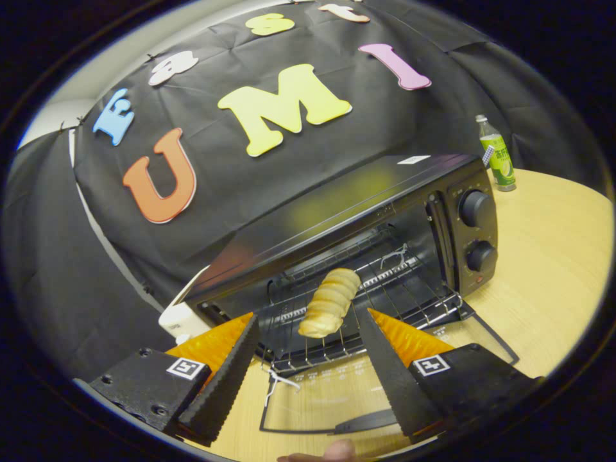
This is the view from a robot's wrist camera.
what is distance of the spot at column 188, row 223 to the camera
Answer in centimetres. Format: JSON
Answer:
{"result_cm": 57}
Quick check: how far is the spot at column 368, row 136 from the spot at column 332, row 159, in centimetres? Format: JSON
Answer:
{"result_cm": 14}
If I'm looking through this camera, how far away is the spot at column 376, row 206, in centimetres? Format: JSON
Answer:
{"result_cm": 15}
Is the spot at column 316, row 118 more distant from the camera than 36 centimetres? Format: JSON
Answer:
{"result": true}
